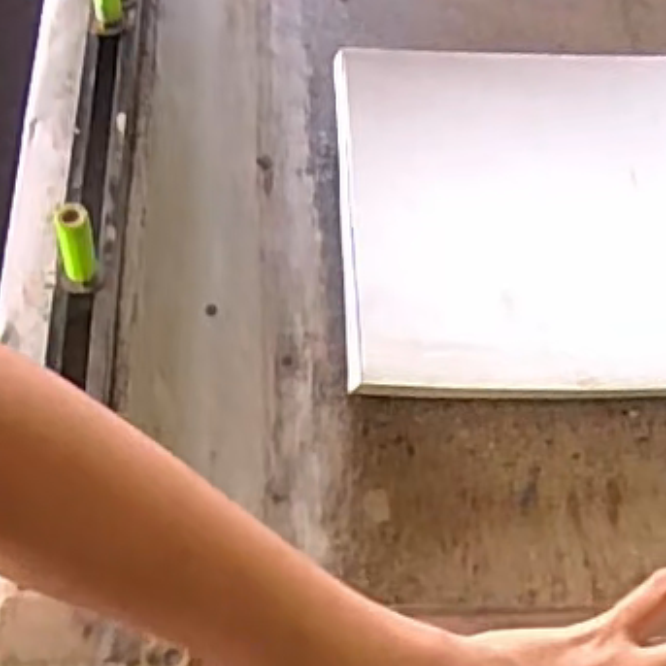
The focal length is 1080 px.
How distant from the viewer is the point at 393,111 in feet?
1.896

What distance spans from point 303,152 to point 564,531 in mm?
238

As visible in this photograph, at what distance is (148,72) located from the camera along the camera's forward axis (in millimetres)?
602

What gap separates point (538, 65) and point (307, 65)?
13.2 cm

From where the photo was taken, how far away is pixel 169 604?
338mm

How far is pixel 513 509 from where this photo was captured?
1.588 feet

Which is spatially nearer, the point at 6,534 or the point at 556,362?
the point at 6,534

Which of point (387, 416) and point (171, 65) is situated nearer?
point (387, 416)

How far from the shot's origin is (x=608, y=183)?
0.565m

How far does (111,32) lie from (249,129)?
9.0 centimetres

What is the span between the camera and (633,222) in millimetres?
554

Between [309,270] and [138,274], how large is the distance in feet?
0.278

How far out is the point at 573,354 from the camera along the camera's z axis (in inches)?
19.97

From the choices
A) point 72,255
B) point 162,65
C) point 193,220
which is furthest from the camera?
point 162,65

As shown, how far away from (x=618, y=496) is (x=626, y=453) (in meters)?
0.021

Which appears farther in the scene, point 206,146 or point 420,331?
point 206,146

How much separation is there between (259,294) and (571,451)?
166 mm

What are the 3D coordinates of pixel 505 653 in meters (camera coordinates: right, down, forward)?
(0.058, 0.107, 0.374)

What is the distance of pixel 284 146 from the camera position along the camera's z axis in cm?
58.0

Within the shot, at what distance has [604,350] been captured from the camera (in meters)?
0.510

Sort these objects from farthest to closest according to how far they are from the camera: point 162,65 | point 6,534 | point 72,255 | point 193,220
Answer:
point 162,65 → point 193,220 → point 72,255 → point 6,534

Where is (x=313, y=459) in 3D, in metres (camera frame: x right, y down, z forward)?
(-0.009, 0.056, 0.488)

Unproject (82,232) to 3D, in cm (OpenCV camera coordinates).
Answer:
(-10.7, -4.3, 45.8)
